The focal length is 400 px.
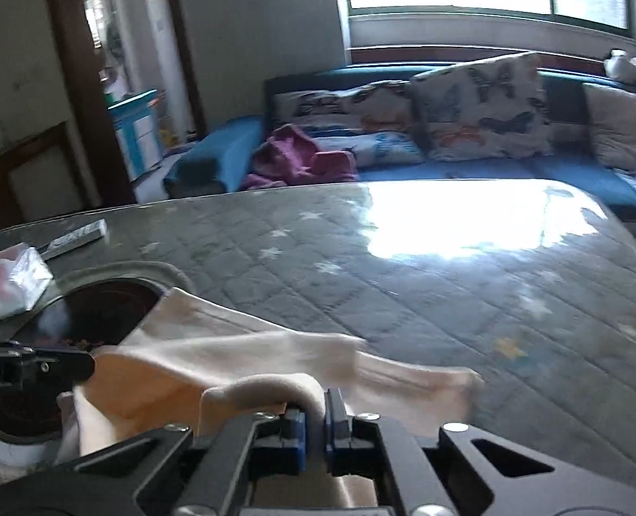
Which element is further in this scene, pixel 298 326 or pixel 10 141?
pixel 10 141

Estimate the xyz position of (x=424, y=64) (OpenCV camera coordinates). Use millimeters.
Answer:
(517, -956, 1782)

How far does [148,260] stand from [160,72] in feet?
13.463

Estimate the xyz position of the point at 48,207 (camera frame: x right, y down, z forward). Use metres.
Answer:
(-1.839, -0.399, 2.333)

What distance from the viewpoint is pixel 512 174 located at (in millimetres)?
1442

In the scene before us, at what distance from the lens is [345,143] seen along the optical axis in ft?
5.288

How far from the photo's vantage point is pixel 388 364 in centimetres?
27.1

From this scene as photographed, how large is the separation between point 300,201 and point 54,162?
239.6 cm

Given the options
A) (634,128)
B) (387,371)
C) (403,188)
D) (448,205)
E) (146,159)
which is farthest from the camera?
(146,159)

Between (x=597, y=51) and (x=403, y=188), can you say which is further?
(x=597, y=51)

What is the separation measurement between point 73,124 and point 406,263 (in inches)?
97.57

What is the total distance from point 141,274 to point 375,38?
7.679 ft

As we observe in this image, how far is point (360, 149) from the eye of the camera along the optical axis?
5.145 feet

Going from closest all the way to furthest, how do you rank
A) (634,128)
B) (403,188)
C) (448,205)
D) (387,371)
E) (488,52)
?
1. (387,371)
2. (448,205)
3. (403,188)
4. (634,128)
5. (488,52)

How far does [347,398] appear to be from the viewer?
0.838 ft

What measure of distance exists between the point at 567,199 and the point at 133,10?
4488mm

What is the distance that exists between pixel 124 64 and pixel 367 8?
2.584 meters

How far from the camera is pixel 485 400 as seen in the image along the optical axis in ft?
0.798

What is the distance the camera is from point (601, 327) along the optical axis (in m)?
0.278

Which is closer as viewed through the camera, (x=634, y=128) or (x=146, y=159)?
(x=634, y=128)

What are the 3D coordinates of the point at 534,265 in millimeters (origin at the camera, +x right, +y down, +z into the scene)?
(215, 3, 365)

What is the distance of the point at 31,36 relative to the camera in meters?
1.783

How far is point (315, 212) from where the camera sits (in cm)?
52.3
